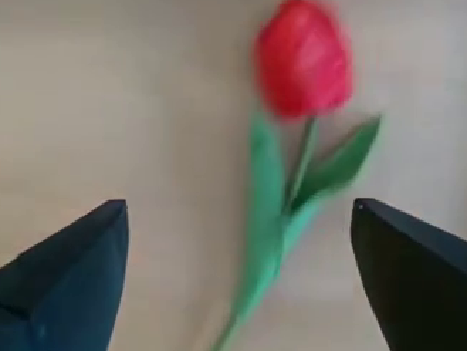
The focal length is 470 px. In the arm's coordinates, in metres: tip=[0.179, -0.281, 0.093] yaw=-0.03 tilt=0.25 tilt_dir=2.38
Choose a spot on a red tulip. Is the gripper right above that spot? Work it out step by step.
Red tulip: pixel (303, 56)
Where the gripper would land: (260, 137)
Gap right in the picture: about 0.018 m
Gap up in the picture: about 0.039 m
Picture right, in the arm's axes = (cos(yaw), sin(yaw)) = (cos(-0.03), sin(-0.03)) = (1.000, -0.030)
Picture up, in the arm's axes = (-sin(yaw), cos(yaw)) = (0.030, 1.000)
Move = gap right * picture right + gap up * picture up = 0.018 * (1.000, -0.030) + 0.039 * (0.030, 1.000) = (0.019, 0.038) m
Goal = tip + move = (0.179, -0.281) + (0.019, 0.038) = (0.198, -0.243) m
Length of the move = sqrt(0.019^2 + 0.038^2) = 0.042 m
Lined up (within 0.02 m)? 0.042 >= 0.02, so no
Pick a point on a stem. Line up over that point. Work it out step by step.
Stem: pixel (310, 137)
Where the gripper would land: (260, 137)
Gap right in the picture: about 0.023 m
Gap up in the picture: about 0.002 m
Picture right, in the arm's axes = (cos(yaw), sin(yaw)) = (cos(-0.03), sin(-0.03)) = (1.000, -0.030)
Picture up, in the arm's axes = (-sin(yaw), cos(yaw)) = (0.030, 1.000)
Move = gap right * picture right + gap up * picture up = 0.023 * (1.000, -0.030) + 0.002 * (0.030, 1.000) = (0.023, 0.001) m
Goal = tip + move = (0.179, -0.281) + (0.023, 0.001) = (0.202, -0.280) m
Length of the move = sqrt(0.023^2 + 0.001^2) = 0.023 m
Lined up before the move (within 0.02 m)? 0.023 >= 0.02, so no
